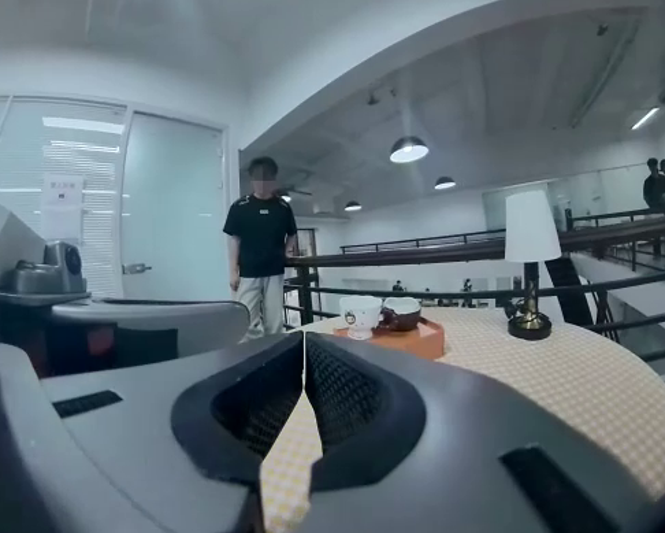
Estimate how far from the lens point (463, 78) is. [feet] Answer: 6.5 ft
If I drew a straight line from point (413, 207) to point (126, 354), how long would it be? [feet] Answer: 20.6 ft
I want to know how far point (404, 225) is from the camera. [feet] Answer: 19.3 ft
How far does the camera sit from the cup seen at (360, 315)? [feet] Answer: 1.7 ft
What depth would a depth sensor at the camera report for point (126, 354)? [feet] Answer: 0.2 ft
